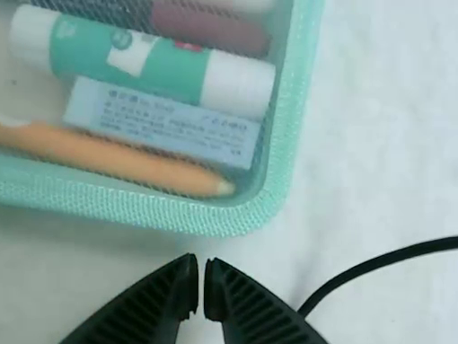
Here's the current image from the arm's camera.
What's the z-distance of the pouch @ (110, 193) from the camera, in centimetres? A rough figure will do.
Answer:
14 centimetres.
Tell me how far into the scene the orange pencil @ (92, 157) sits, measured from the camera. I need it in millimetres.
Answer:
157 millimetres.
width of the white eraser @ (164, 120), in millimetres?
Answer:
21 millimetres.
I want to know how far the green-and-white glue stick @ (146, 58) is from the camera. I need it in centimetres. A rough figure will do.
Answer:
16 centimetres.
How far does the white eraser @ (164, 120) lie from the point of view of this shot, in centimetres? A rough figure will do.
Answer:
16 centimetres.
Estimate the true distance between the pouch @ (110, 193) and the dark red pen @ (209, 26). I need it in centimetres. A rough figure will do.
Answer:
9 centimetres.
